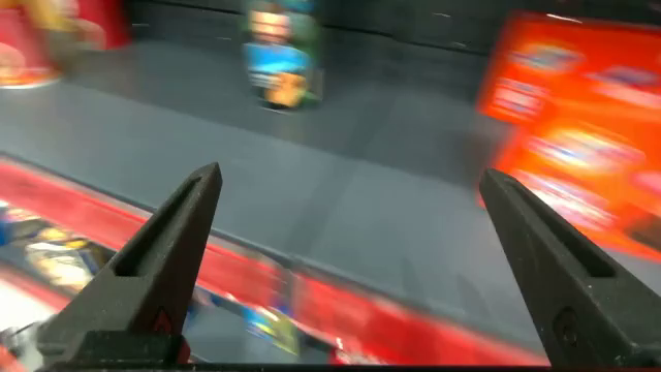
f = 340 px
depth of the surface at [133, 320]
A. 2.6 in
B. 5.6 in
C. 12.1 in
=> A.
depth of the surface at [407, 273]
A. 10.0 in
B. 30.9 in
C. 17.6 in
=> A.
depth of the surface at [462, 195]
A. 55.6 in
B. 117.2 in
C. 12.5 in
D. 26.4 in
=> C.
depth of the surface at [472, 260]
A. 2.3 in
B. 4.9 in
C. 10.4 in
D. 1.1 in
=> C.
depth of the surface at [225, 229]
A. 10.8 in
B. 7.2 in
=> A.
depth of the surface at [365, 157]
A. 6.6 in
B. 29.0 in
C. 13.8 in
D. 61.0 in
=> C.
